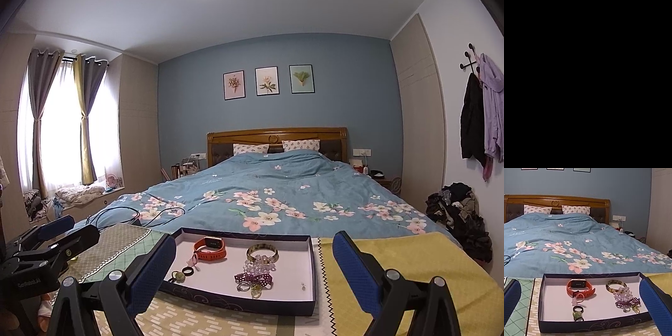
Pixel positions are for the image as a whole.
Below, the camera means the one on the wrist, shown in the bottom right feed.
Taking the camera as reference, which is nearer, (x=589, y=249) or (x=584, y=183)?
(x=589, y=249)

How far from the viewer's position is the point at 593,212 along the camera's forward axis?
2322 millimetres

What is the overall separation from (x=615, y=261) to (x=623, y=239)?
0.619 meters

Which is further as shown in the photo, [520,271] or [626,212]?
[626,212]

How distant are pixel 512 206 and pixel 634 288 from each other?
2310 mm

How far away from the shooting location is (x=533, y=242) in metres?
0.908

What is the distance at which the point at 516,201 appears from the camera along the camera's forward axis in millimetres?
2078

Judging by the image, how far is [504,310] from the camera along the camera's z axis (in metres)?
0.078

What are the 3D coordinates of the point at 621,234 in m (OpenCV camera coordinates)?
(0.370, -0.189, 1.608)

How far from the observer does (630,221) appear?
262.1 centimetres

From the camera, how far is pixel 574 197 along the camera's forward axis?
2260 mm

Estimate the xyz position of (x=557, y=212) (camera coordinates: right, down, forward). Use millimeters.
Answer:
(-470, -613, 2188)

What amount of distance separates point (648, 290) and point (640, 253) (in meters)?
1.054

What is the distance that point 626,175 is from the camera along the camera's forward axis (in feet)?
7.658

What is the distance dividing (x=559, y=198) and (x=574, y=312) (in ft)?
7.234

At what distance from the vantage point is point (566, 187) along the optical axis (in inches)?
87.99
